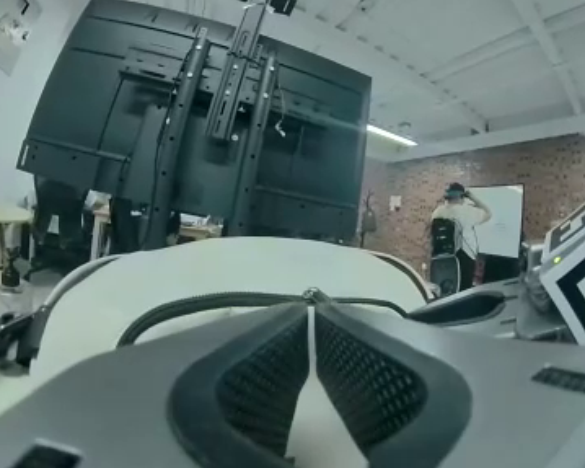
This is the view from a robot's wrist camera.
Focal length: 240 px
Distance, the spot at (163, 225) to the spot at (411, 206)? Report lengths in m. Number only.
4.97
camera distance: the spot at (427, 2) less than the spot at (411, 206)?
Yes
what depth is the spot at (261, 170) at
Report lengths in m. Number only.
0.77
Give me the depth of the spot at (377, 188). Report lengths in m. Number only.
5.34
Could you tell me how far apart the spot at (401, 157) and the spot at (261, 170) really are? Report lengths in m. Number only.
4.91
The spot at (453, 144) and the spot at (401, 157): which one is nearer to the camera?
spot at (453, 144)
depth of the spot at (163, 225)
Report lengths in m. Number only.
0.59
